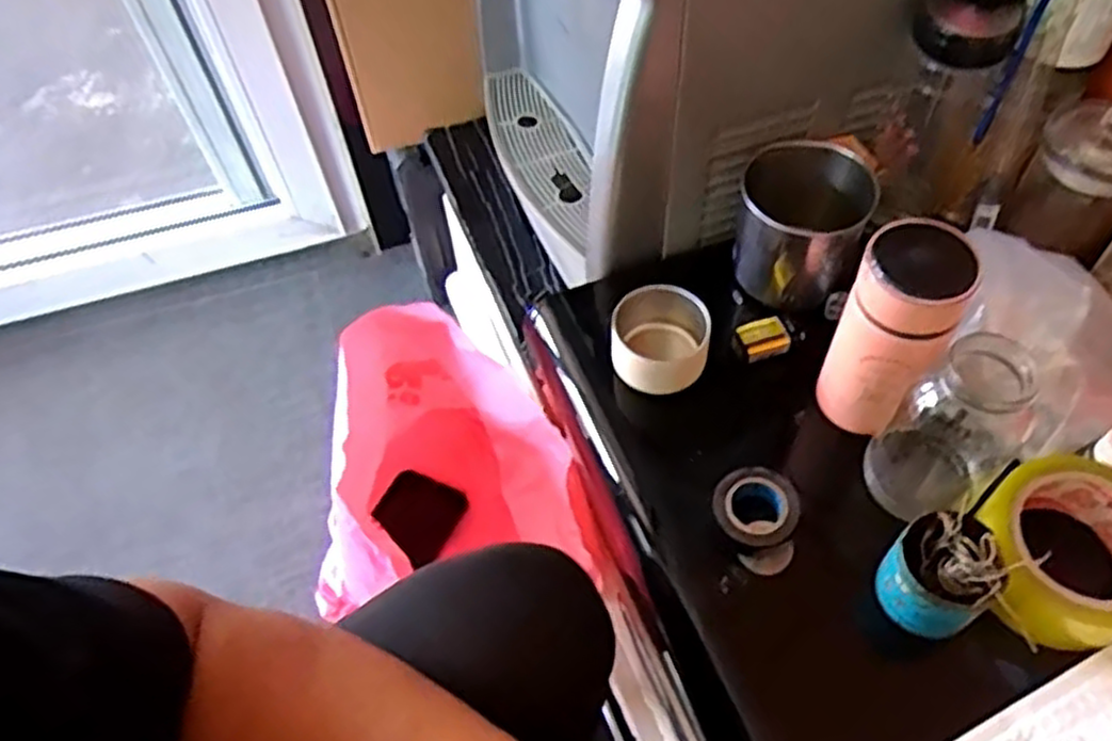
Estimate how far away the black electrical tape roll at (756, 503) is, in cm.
48.8
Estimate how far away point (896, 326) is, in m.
0.456
